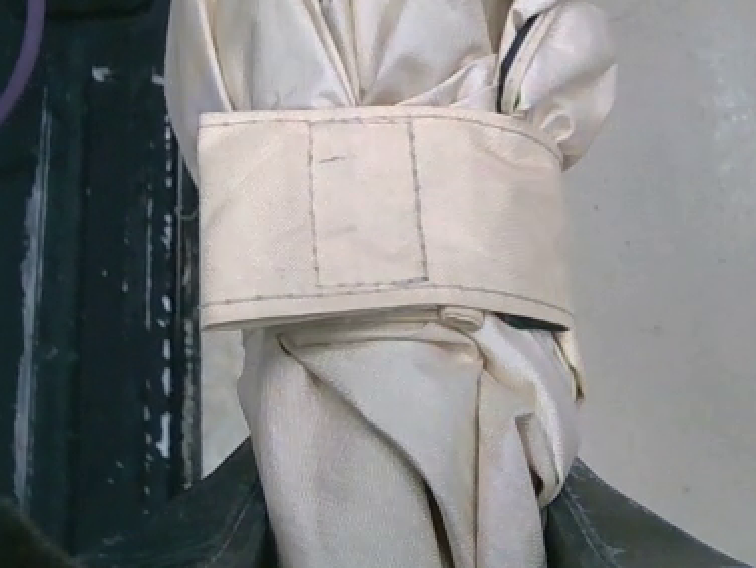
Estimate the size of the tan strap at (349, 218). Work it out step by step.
Real size: about 4.9 cm
Opposite edges: (199, 218), (564, 218)
Size in the image = 564 - 199 = 365 px
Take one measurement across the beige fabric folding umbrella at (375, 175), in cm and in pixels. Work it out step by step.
Real size: about 4.9 cm
Opposite edges: (191, 168), (560, 182)
Size in the image = sqrt((560 - 191)^2 + (182 - 168)^2) = 369 px
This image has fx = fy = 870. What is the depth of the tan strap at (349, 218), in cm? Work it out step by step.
Depth = focal length * real size / size in the image = 870 * 4.9 / 365 = 11.7 cm
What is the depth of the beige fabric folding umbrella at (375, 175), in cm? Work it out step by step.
Depth = focal length * real size / size in the image = 870 * 4.9 / 369 = 11.6 cm
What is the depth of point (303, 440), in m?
0.101
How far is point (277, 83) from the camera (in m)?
0.119
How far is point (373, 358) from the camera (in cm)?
10.3
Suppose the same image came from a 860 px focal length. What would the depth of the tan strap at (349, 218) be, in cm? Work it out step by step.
Depth = focal length * real size / size in the image = 860 * 4.9 / 365 = 11.5 cm
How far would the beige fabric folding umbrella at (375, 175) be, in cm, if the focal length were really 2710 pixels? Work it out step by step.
Depth = focal length * real size / size in the image = 2710 * 4.9 / 369 = 36.0 cm
